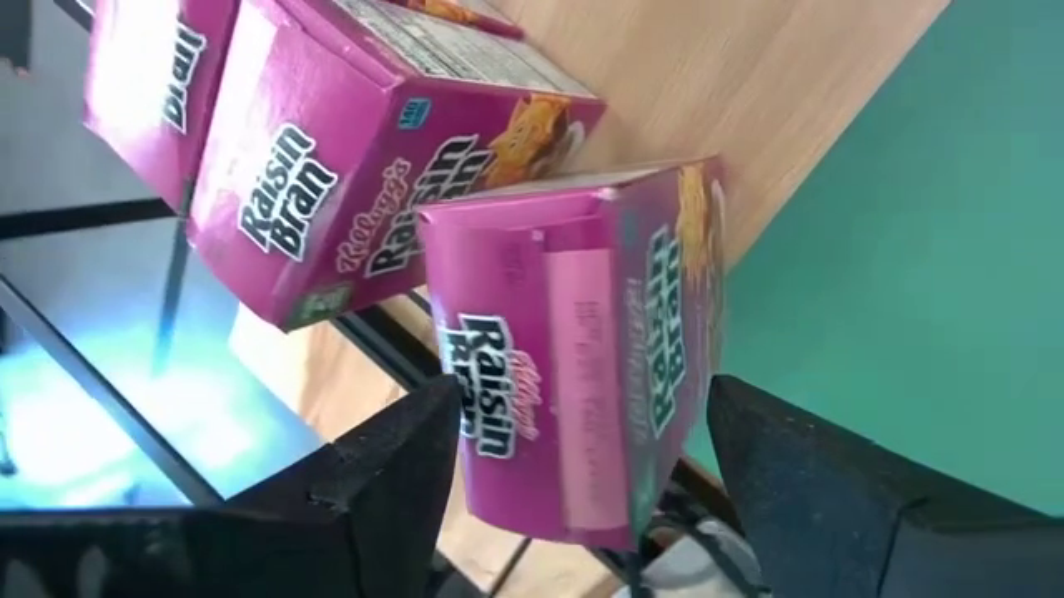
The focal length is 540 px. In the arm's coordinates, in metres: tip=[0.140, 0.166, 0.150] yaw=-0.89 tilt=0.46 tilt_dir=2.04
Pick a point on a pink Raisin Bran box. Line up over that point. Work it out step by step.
Pink Raisin Bran box: pixel (572, 374)
Going straight down, the gripper lands at: (586, 398)
Offset right in the picture ≈ 0.003 m
Offset up in the picture ≈ 0.010 m
Picture right, in the arm's axes = (cos(yaw), sin(yaw)) = (cos(-0.89), sin(-0.89)) = (0.629, -0.777)
Picture up, in the arm's axes = (-sin(yaw), cos(yaw)) = (0.777, 0.629)
Move = offset right · picture right + offset up · picture up = 0.003 · (0.629, -0.777) + 0.010 · (0.777, 0.629) = (0.010, 0.004) m
Goal = tip + move = (0.140, 0.166) + (0.010, 0.004) = (0.150, 0.170) m
Length of the move = √(0.010² + 0.004²) = 0.011 m
Lined up already (within 0.02 m)? 0.011 < 0.02, so yes
